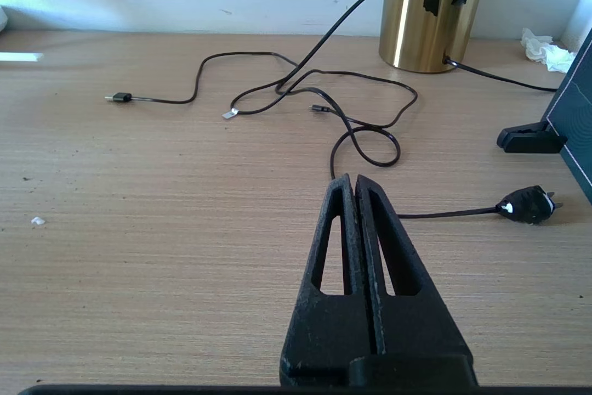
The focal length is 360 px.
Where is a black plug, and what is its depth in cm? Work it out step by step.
Pixel: (528, 206)
Opposite edges: (506, 217), (553, 193)
Apparent size = √((553 - 506)² + (217 - 193)²) = 53 px
Real size ≈ 4.9 cm
Distance = focal length × real size / apparent size = 360 × 4.9 / 53 = 33.3 cm
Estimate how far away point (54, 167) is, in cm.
35.7
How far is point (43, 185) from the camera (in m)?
0.339
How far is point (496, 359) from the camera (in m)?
0.235
